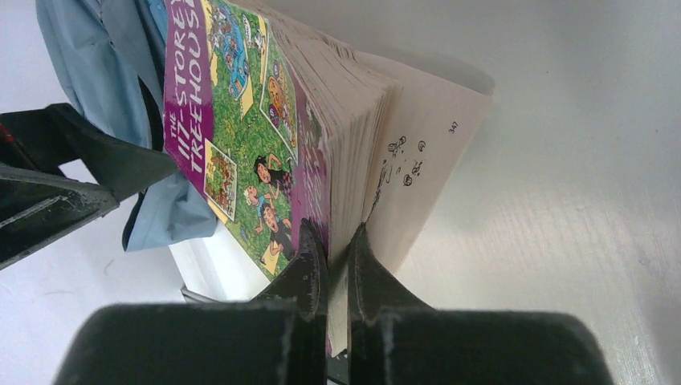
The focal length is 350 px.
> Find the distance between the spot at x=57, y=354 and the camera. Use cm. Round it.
About 68 centimetres from the camera.
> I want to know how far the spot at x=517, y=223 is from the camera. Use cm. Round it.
The camera is 16 centimetres from the spot at x=517, y=223.
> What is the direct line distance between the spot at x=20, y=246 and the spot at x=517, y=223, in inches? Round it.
Best guess: 12 inches.
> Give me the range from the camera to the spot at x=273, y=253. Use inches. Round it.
Roughly 7 inches from the viewpoint.
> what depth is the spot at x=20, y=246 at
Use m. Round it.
It's roughly 0.22 metres from the lens.
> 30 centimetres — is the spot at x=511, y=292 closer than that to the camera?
yes
